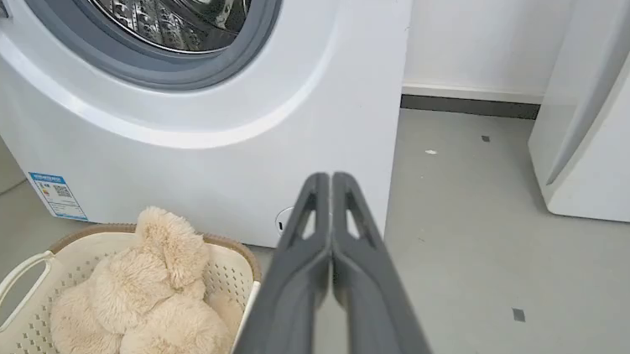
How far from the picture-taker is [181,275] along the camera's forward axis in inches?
21.19

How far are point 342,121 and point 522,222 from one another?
470 millimetres

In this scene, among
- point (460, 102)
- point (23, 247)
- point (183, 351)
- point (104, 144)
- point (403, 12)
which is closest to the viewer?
point (403, 12)

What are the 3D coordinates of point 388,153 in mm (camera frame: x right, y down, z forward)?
(92, -30, 513)

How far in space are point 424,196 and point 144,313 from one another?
0.54 metres

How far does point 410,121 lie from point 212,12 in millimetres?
525

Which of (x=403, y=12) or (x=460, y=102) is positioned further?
(x=460, y=102)

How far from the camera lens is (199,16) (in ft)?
2.76

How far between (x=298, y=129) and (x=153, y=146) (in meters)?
0.22

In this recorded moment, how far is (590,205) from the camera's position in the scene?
2.363ft

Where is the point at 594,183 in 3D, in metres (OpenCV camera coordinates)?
(0.471, 0.010, 0.682)

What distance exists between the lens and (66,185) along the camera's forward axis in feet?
2.27

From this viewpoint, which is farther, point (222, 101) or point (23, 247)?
point (23, 247)

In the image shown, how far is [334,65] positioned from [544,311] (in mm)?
500

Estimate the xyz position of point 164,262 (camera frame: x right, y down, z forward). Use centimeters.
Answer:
(-19.5, 11.0, 53.8)

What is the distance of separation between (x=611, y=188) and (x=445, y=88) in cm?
42.6

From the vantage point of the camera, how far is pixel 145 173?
62.8cm

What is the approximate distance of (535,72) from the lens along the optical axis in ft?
3.00

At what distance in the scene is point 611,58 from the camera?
570mm

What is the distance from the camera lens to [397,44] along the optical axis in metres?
0.41

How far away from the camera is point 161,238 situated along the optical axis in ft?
1.74

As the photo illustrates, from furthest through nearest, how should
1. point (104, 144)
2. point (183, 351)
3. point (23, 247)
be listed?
point (23, 247) > point (104, 144) > point (183, 351)
